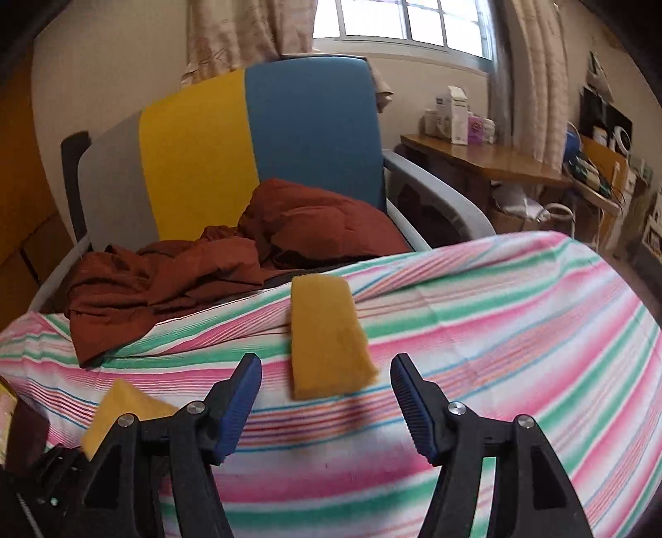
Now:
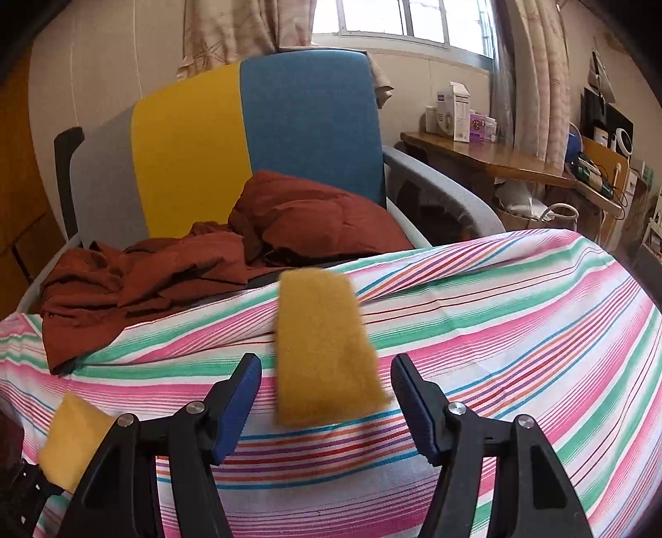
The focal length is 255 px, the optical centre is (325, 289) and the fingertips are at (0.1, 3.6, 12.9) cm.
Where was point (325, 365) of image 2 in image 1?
[330, 355]
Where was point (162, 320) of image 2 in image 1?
[190, 316]
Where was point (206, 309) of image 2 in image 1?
[228, 306]
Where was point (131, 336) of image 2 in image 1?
[161, 331]
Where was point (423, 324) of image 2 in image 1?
[411, 318]
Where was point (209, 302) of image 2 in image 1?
[231, 300]
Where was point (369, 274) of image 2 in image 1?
[367, 276]
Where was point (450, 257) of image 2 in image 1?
[439, 260]
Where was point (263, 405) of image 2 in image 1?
[279, 383]
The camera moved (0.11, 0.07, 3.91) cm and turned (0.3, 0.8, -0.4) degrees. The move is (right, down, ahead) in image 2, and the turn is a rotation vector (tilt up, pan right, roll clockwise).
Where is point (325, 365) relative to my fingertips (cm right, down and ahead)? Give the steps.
In image 1: (330, 355)
Lens distortion: small
With the camera's turn undone = (330, 355) rotated by (-0.3, -0.8, 0.4) degrees = (326, 356)
Parallax in y = 356 - 365 = -9 px, too small to triangulate
Estimated depth ≈ 11.1 cm
Right of the camera = (x - centre x) · depth / focal length = (325 - 325) · 11.1 / 255 = 0.0 cm
Down from the camera = (y - centre y) · depth / focal length = (365 - 289) · 11.1 / 255 = 3.3 cm
Offset = (right, down, depth) - fingertips = (0.0, 3.3, 11.1) - (0.1, 3.6, 12.9) = (-0.1, -0.3, -1.8) cm
Would closing now pinch that exact spot? yes
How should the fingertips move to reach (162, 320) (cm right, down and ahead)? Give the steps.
In image 1: (190, 316)
Lens distortion: too large to triangulate
Estimated depth ≈ 17.9 cm
Right of the camera ≈ -13.4 cm
Down from the camera ≈ 2.5 cm
Offset = (right, down, depth) - fingertips = (-13.4, 2.5, 17.9) - (0.1, 3.6, 12.9) = (-13.5, -1.1, 5.0) cm
Would closing now pinch that exact spot? no
